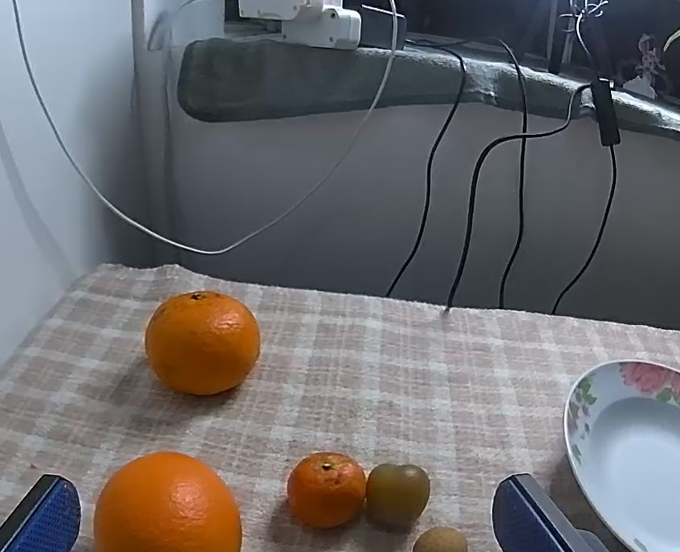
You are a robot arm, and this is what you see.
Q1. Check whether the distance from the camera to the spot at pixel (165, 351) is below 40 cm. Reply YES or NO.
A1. YES

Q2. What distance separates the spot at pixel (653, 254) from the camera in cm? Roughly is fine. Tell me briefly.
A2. About 51 cm from the camera.

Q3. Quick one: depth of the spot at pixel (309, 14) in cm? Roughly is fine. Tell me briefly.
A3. 42 cm from the camera.

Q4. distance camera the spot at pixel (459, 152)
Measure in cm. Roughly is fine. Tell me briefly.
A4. Its depth is about 49 cm.

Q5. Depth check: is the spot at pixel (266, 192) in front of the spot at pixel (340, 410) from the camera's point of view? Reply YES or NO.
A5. NO

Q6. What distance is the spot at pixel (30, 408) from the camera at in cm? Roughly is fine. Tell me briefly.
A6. The camera is 26 cm from the spot at pixel (30, 408).

